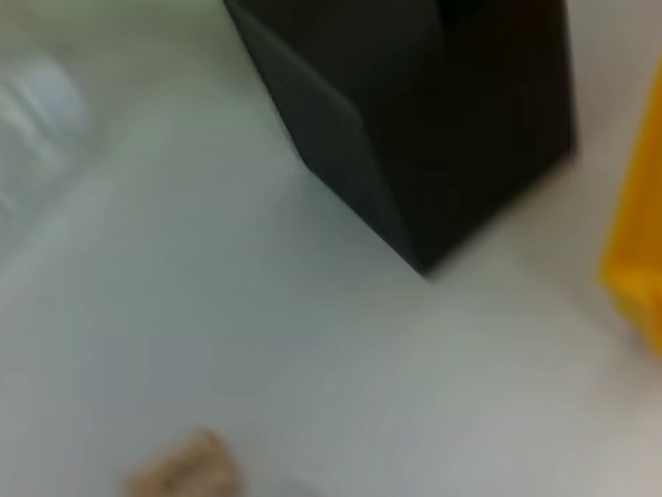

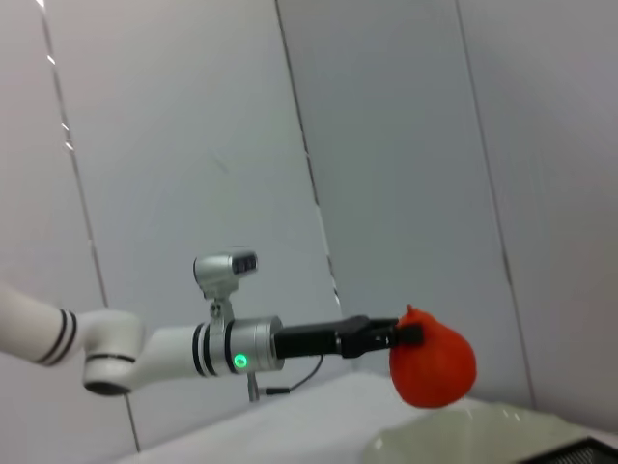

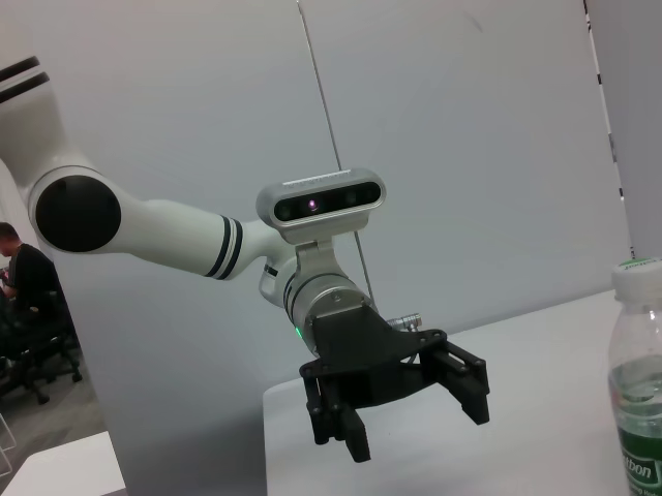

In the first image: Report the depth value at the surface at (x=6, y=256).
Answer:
16.4 inches
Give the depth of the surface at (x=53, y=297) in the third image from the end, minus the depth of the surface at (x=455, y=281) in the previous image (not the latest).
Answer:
-16.9 inches
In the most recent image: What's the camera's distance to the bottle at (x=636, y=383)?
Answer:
14.4 inches
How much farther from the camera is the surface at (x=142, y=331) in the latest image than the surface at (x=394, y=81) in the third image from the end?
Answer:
21.7 inches
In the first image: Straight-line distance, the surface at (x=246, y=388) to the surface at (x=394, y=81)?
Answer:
4.9 inches
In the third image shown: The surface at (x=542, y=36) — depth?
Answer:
34.9 inches
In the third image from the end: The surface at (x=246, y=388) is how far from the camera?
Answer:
14.5 inches
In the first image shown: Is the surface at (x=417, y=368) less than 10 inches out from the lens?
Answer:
no
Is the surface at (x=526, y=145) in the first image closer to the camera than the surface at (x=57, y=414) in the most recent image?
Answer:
yes
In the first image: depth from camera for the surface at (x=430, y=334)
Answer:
14.3 inches
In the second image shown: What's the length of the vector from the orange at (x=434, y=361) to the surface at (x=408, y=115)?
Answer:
15.4 inches
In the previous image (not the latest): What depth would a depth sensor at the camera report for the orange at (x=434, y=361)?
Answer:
23.0 inches
